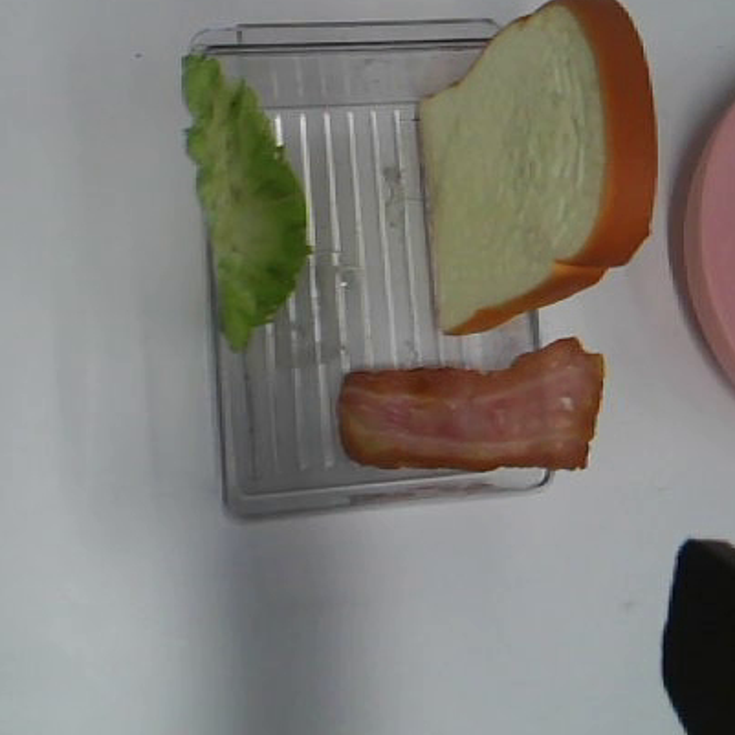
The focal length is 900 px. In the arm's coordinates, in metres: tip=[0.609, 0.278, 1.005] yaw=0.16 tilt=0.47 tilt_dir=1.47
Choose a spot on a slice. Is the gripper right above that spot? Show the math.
Slice: at (539, 145)
Going straight down, the gripper lands at: (206, 500)
Error right in the picture ≈ 0.109 m
Error up in the picture ≈ 0.129 m
Picture right, in the arm's axes = (cos(yaw), sin(yaw)) = (cos(0.16), sin(0.16)) = (0.987, 0.159)
Picture up, in the arm's axes = (-sin(yaw), cos(yaw)) = (-0.159, 0.987)
Move = error right × picture right + error up × picture up = 0.109 × (0.987, 0.159) + 0.129 × (-0.159, 0.987) = (0.087, 0.145) m
New position = tip + move = (0.609, 0.278) + (0.087, 0.145) = (0.696, 0.423) m
Distance to move = √(0.087² + 0.145²) = 0.169 m
Lined up (within 0.02 m)? 0.169 ≥ 0.02, so no
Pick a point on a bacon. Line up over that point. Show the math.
Bacon: at (528, 413)
Going straight down, the gripper lands at: (206, 500)
Error right in the picture ≈ 0.127 m
Error up in the picture ≈ 0.037 m
Picture right, in the arm's axes = (cos(yaw), sin(yaw)) = (cos(0.16), sin(0.16)) = (0.987, 0.159)
Picture up, in the arm's axes = (-sin(yaw), cos(yaw)) = (-0.159, 0.987)
Move = error right × picture right + error up × picture up = 0.127 × (0.987, 0.159) + 0.037 × (-0.159, 0.987) = (0.119, 0.057) m
New position = tip + move = (0.609, 0.278) + (0.119, 0.057) = (0.728, 0.335) m
Distance to move = √(0.119² + 0.057²) = 0.132 m
Already lined up (within 0.02 m)? 0.132 ≥ 0.02, so no
